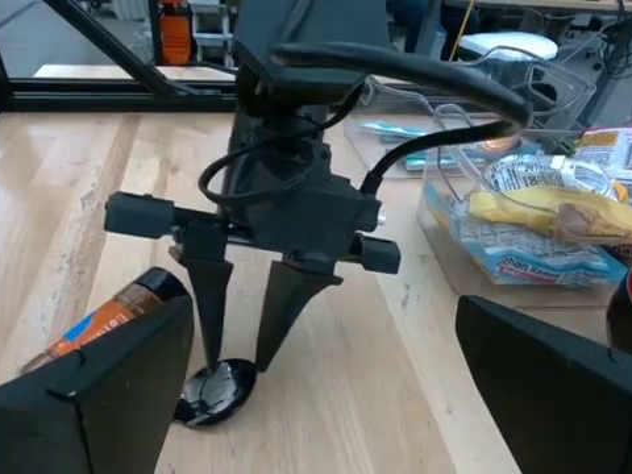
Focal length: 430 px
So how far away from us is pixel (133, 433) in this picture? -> Roughly 2.8 inches.
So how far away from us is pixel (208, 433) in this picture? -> Roughly 9.7 inches.
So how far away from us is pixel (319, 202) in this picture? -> Roughly 8.0 inches.
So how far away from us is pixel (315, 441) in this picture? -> Roughly 9.9 inches.
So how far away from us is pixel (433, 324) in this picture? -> Roughly 13.2 inches.
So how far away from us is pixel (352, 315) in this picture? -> Roughly 13.1 inches.
